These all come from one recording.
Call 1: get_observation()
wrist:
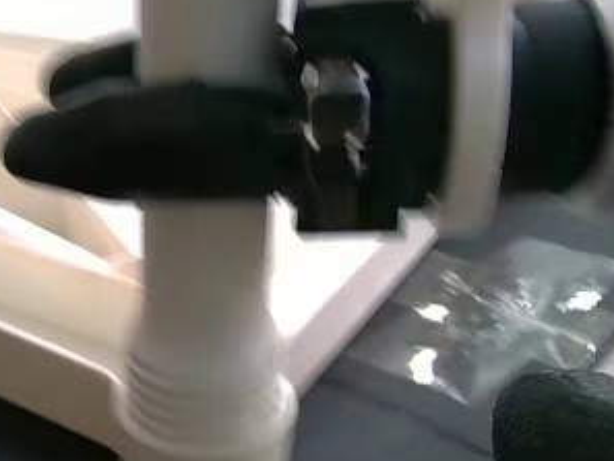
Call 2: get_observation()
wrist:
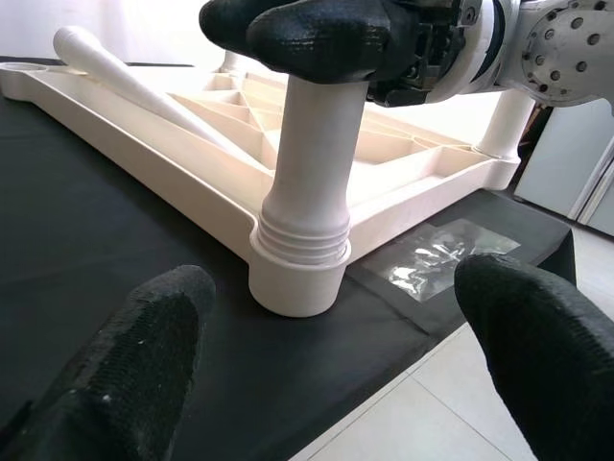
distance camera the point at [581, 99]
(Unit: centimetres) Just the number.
20.7
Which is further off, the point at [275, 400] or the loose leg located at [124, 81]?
loose leg located at [124, 81]
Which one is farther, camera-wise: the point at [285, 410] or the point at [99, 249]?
point at [99, 249]
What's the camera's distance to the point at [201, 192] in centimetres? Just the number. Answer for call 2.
23.8
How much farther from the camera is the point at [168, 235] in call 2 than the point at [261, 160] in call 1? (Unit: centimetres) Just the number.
5.7
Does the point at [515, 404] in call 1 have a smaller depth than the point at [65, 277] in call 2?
Yes
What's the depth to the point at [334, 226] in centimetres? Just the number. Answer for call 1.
20.8
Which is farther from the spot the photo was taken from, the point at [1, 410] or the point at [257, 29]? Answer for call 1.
point at [1, 410]
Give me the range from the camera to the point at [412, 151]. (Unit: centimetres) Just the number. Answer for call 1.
20.0
